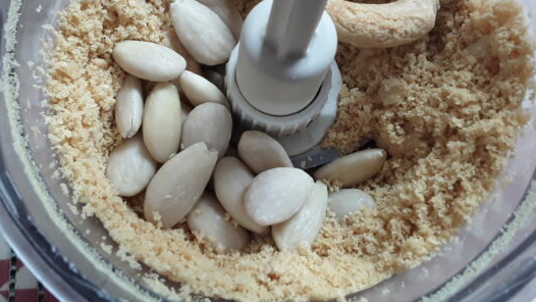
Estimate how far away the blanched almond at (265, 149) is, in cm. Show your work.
Endpoints: (238, 154), (287, 154)
Real size ≈ 1.4 cm
Apparent size = 287 - 238 = 49 px
Focal length ≈ 560 px
Distance = focal length · real size / apparent size = 560 · 1.4 / 49 = 16.0 cm
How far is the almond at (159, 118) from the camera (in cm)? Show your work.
Endpoints: (165, 83), (159, 163)
Real size ≈ 2.3 cm
Apparent size = √((165 - 159)² + (163 - 83)²) = 80 px
Distance = focal length · real size / apparent size = 560 · 2.3 / 80 = 16.1 cm
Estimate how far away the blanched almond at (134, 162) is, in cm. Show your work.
Endpoints: (119, 144), (143, 190)
Real size ≈ 1.5 cm
Apparent size = √((143 - 119)² + (190 - 144)²) = 52 px
Distance = focal length · real size / apparent size = 560 · 1.5 / 52 = 16.2 cm
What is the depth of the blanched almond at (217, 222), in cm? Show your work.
Endpoints: (197, 201), (244, 249)
Real size ≈ 1.8 cm
Apparent size = √((244 - 197)² + (249 - 201)²) = 67 px
Distance = focal length · real size / apparent size = 560 · 1.8 / 67 = 15.0 cm
